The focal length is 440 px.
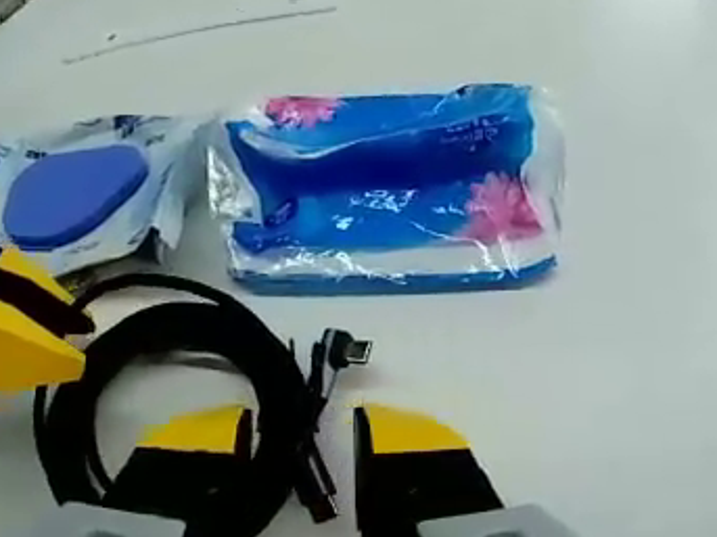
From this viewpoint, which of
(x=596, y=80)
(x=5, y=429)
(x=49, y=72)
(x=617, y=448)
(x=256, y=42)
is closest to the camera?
(x=617, y=448)

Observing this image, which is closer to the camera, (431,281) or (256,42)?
(431,281)

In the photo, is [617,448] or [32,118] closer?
[617,448]

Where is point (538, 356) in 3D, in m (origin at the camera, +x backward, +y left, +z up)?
(-0.146, -0.064, -0.032)

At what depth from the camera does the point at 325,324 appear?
16.4cm

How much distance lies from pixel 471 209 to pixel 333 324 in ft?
0.228

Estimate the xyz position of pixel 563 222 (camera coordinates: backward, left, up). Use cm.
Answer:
(-17.3, -8.7, 1.7)

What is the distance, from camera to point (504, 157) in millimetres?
169

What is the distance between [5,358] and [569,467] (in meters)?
0.179

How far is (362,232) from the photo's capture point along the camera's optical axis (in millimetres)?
173

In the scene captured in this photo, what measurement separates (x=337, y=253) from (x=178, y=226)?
65 mm

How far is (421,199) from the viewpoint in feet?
0.575

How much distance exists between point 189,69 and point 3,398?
0.254 metres

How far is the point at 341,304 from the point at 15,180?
23.4cm

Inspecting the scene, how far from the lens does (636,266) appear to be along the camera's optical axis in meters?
0.157

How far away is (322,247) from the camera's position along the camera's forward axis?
0.566ft

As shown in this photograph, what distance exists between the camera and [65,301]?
0.142m

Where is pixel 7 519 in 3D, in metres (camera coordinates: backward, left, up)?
(-0.121, 0.141, -0.117)

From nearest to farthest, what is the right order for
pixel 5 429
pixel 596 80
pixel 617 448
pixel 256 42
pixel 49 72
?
pixel 617 448, pixel 5 429, pixel 596 80, pixel 256 42, pixel 49 72

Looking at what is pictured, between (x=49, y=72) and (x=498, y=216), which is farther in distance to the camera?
(x=49, y=72)

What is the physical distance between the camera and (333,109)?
0.715 feet

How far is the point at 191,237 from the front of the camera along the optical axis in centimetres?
19.4

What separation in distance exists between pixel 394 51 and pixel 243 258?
17.3cm
